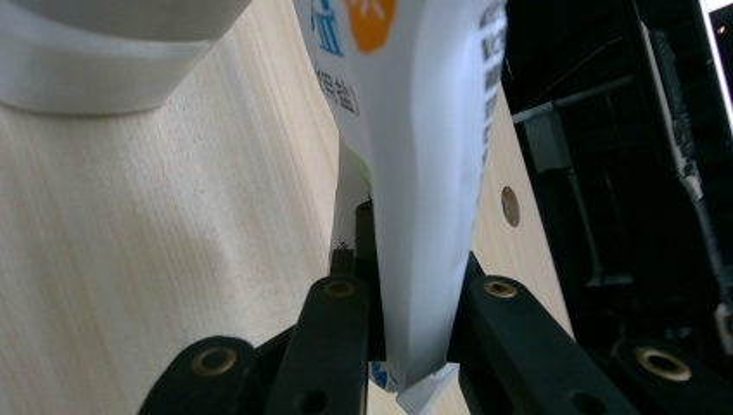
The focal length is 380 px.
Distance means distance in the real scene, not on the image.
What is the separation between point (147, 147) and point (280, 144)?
72 mm

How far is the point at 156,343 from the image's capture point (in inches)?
6.11

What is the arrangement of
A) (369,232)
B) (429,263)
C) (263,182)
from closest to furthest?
(429,263), (369,232), (263,182)

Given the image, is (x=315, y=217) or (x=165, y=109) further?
(x=315, y=217)

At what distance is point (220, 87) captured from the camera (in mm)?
200

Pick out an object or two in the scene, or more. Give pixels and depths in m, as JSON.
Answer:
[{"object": "bag", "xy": [415, 163], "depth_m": 0.053}]

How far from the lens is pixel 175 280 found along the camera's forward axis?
165 mm

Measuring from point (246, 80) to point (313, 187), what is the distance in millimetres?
72

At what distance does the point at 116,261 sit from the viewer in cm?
15.1

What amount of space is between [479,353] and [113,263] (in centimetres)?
14.6

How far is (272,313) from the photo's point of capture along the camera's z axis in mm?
195

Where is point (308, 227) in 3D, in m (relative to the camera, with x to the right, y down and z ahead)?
(-0.034, 0.012, 0.223)

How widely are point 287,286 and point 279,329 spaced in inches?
0.89

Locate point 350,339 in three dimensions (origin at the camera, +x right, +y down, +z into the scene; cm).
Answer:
(-0.3, 2.1, 6.1)

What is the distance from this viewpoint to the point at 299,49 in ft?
0.809

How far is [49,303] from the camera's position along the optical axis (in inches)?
5.28

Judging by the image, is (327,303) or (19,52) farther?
(19,52)

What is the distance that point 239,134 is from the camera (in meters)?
0.202
